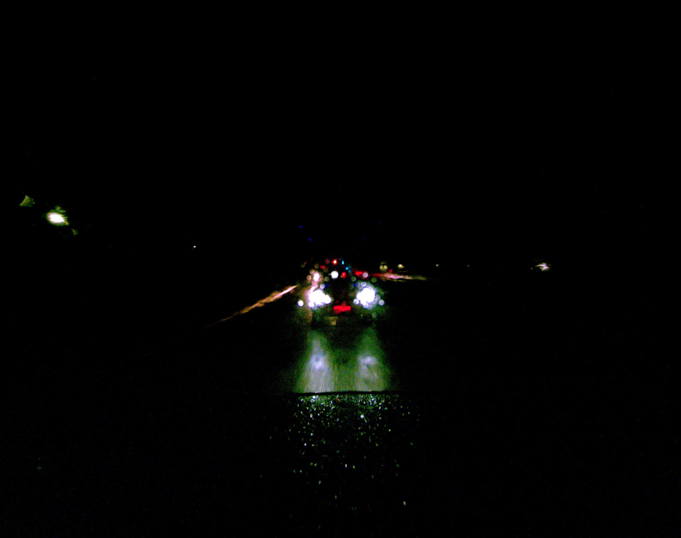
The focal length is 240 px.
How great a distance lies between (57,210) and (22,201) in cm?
2347

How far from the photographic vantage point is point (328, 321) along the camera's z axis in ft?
22.1

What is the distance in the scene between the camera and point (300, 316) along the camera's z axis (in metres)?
8.93

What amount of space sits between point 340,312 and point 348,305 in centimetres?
37

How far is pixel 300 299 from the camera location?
1411cm

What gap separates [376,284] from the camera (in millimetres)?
24478

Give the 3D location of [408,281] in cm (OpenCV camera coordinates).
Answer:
(766, 112, 2753)

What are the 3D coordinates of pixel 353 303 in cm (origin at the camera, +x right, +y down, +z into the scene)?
(35, 100, 746)

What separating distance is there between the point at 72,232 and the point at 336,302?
60.2 metres

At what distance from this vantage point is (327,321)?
6.99 m

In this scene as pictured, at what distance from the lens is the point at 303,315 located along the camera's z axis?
9053mm

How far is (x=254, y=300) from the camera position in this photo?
13.1 m

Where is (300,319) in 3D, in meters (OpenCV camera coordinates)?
(-1.43, 1.67, 8.33)

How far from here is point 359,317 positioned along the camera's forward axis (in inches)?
326

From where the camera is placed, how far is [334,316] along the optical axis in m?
6.78

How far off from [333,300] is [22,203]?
41.2 meters
